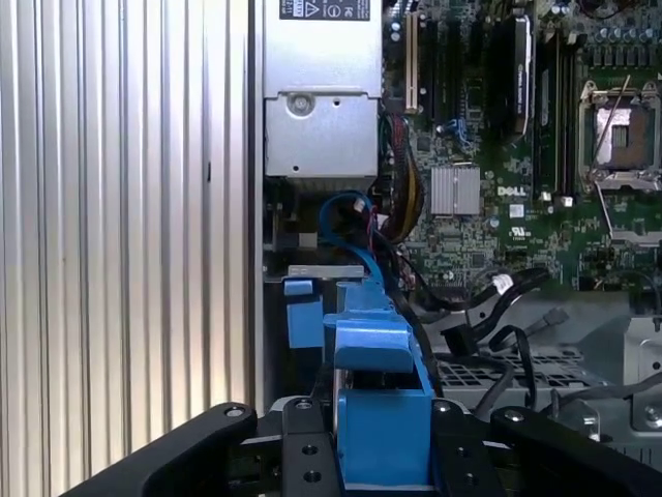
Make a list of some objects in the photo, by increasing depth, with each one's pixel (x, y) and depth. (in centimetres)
1. silver power supply: [323, 58]; 22.4 cm
2. black cable: [627, 390]; 26.1 cm
3. black cable: [401, 304]; 27.5 cm
4. black cable: [394, 128]; 29.5 cm
5. black cable: [394, 266]; 30.1 cm
6. blue cable: [326, 232]; 30.3 cm
7. black cable: [523, 346]; 30.9 cm
8. blue cable: [458, 127]; 35.6 cm
9. black cable: [531, 280]; 37.0 cm
10. CPU socket: [619, 142]; 37.1 cm
11. black cable: [435, 303]; 37.2 cm
12. green motherboard: [581, 242]; 37.5 cm

